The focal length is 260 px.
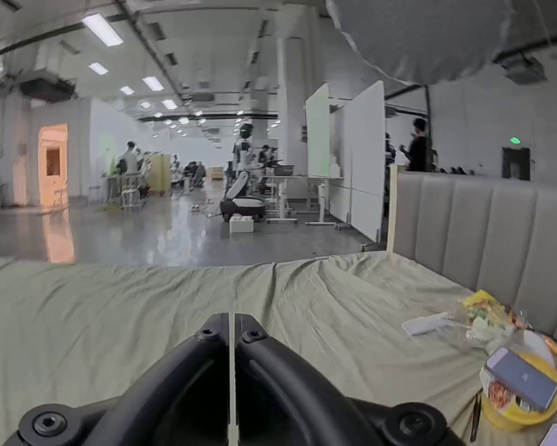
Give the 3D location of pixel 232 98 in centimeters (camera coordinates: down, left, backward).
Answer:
(-375.4, 130.1, -717.1)

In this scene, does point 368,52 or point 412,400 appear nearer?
point 412,400

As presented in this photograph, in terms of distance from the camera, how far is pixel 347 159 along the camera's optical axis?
11.794ft

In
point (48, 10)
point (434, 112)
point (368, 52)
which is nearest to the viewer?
point (368, 52)

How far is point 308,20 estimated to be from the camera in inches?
210.12

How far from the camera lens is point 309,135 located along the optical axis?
4.497 metres

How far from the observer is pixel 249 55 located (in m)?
6.359

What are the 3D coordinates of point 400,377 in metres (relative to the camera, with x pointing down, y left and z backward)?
(0.288, -0.239, -0.412)

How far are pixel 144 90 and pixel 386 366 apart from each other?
839.8 centimetres

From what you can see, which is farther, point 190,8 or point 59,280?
point 190,8

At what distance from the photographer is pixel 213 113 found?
22.880 ft

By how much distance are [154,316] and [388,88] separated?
32.013 ft

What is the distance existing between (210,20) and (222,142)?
343.8 centimetres

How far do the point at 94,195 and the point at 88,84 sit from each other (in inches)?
132.79

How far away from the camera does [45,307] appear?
49.8 centimetres

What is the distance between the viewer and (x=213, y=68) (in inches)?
268.80

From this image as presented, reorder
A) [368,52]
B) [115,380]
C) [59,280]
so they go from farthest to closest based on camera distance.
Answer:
[368,52] > [59,280] > [115,380]

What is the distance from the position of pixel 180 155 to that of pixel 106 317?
23.010 ft

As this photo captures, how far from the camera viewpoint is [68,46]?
4273 millimetres

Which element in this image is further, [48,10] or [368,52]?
[48,10]

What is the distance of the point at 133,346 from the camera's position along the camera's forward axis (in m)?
0.454

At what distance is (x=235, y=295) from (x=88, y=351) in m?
0.429

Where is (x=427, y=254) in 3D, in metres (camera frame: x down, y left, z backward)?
(0.123, -0.567, -0.895)
